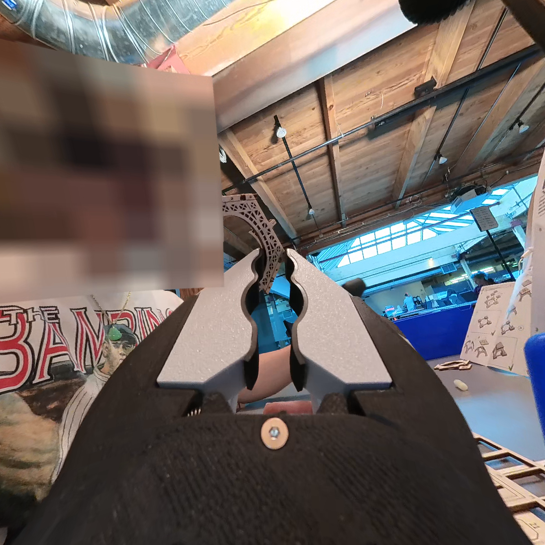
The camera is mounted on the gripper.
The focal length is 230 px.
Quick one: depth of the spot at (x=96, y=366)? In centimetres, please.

31.8 centimetres

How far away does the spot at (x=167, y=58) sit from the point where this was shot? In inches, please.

64.0 inches

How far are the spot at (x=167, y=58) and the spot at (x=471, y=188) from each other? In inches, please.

216.2 inches

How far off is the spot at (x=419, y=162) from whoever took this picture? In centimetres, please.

440.2 centimetres

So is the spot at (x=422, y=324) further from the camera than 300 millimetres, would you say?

Yep

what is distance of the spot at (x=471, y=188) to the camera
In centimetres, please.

453.2 centimetres

